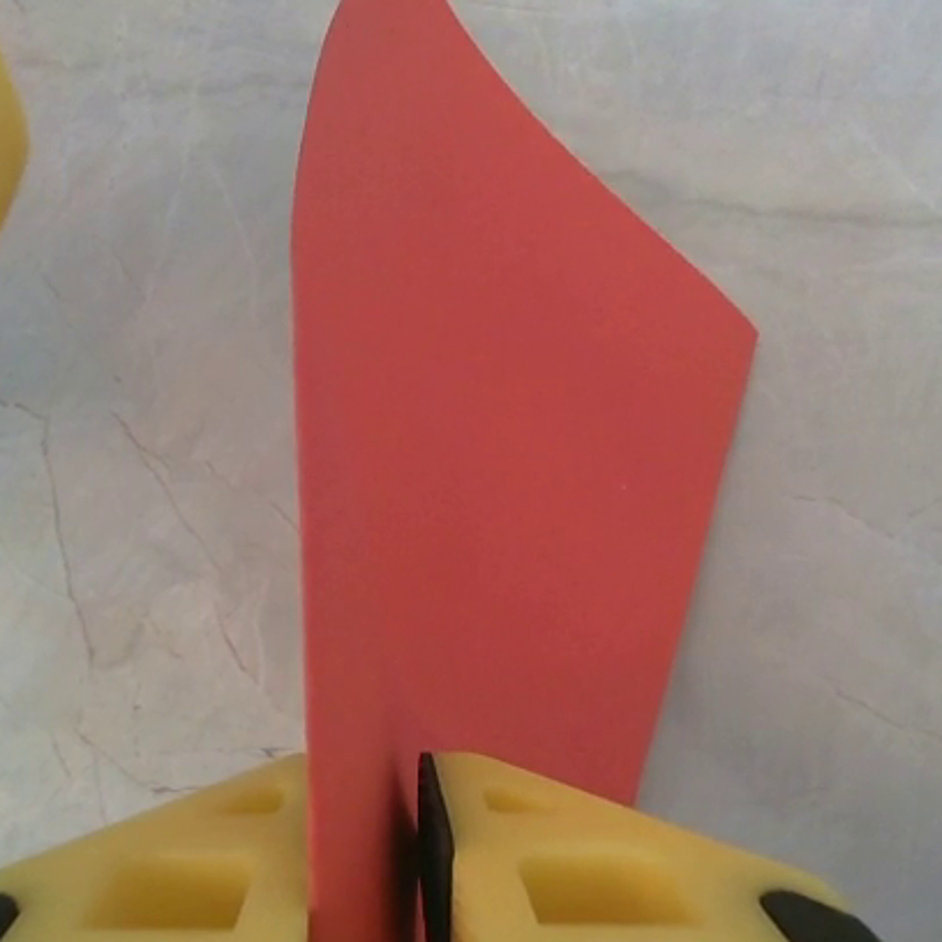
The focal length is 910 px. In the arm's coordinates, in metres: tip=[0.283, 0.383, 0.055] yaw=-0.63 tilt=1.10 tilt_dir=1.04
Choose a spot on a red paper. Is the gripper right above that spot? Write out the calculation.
Red paper: pixel (522, 370)
Where the gripper would land: (442, 882)
Offset right in the picture ≈ 0.020 m
Offset up in the picture ≈ 0.080 m
Picture right, in the arm's axes = (cos(yaw), sin(yaw)) = (cos(-0.63), sin(-0.63)) = (0.808, -0.589)
Picture up, in the arm's axes = (-sin(yaw), cos(yaw)) = (0.589, 0.808)
Move = offset right × picture right + offset up × picture up = 0.020 × (0.808, -0.589) + 0.080 × (0.589, 0.808) = (0.063, 0.053) m
Target = tip + move = (0.283, 0.383) + (0.063, 0.053) = (0.346, 0.436) m
Length of the move = √(0.063² + 0.053²) = 0.082 m
Lined up (within 0.02 m)? 0.082 ≥ 0.02, so no
